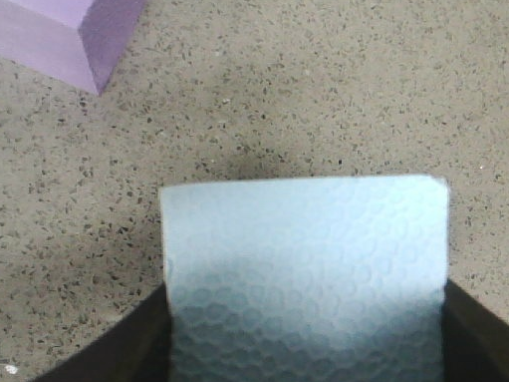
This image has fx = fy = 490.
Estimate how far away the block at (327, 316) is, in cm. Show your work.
True span ≈ 5.5 cm
Edge pixels: (171, 316), (441, 316)
Span in pixels = 441 - 171 = 270 px
Distance = focal length * true span / span in pixels = 490 * 5.5 / 270 = 10.0 cm
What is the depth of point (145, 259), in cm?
21.9
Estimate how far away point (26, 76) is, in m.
0.221
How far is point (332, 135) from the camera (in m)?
0.257
